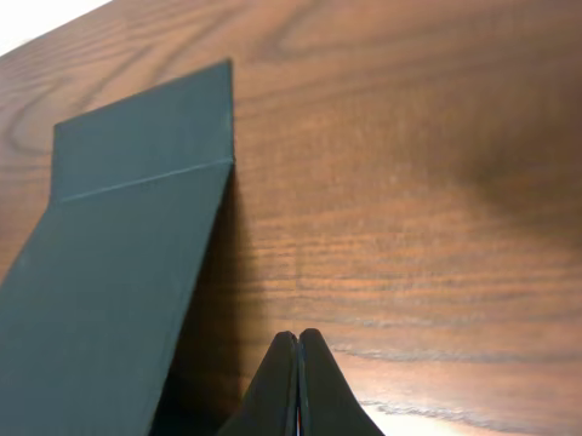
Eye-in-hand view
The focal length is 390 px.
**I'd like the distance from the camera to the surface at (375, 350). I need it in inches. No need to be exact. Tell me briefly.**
I'd estimate 8 inches.

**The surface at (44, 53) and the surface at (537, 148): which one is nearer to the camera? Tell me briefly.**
The surface at (537, 148), I think.

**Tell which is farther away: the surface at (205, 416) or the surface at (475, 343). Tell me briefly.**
I think the surface at (205, 416).

